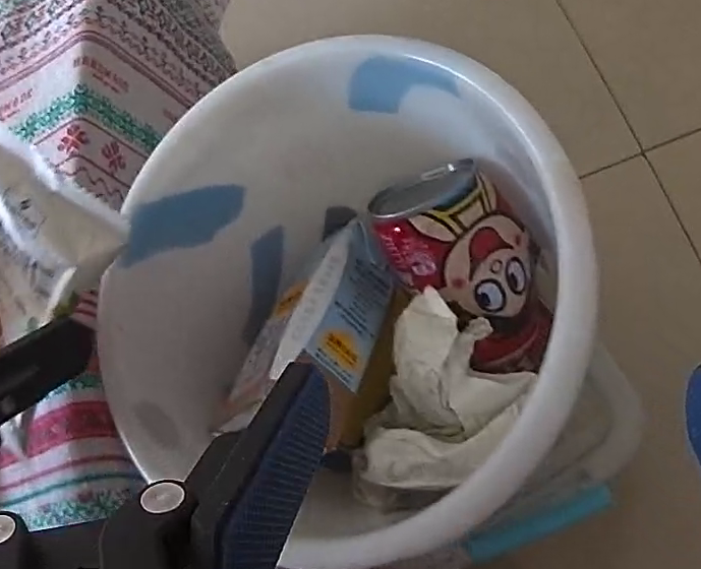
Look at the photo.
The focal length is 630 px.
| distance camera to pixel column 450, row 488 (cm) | 24.7 |
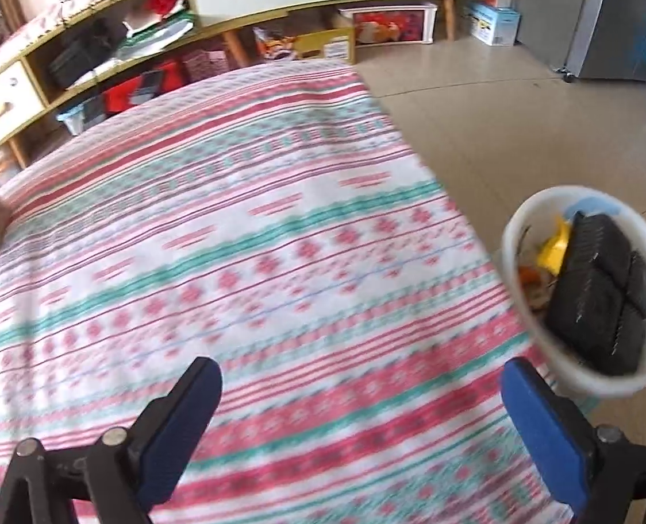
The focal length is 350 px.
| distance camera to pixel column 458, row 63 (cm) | 95.7 |
